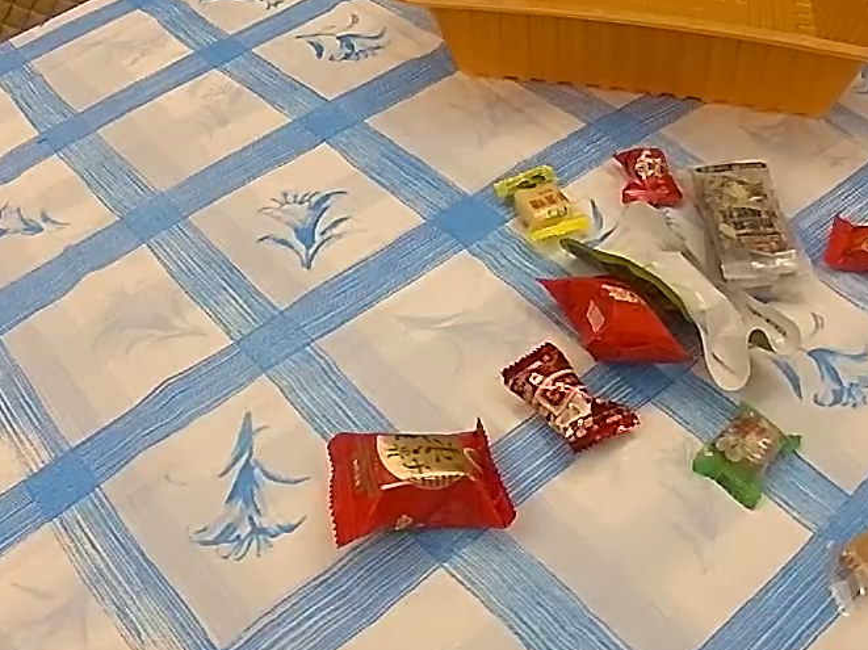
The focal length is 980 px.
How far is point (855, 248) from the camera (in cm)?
44.3
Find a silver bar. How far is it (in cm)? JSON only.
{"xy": [749, 222], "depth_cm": 44.2}
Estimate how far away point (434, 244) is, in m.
0.47
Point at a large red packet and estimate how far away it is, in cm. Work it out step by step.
Pixel: (419, 485)
Edges: (328, 492), (498, 472)
Apparent size = √((498 - 328)² + (492 - 472)²) = 171 px
True size ≈ 6.4 cm
Depth = focal length × true size / apparent size = 980 × 6.4 / 171 = 36.7 cm
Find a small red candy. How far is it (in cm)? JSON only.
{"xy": [567, 397], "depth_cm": 39.2}
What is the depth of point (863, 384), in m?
0.41
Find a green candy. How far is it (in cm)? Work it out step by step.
Pixel: (746, 453)
Edges: (720, 488), (769, 420)
Apparent size = √((769 - 720)² + (488 - 420)²) = 84 px
True size ≈ 3.4 cm
Depth = focal length × true size / apparent size = 980 × 3.4 / 84 = 39.7 cm
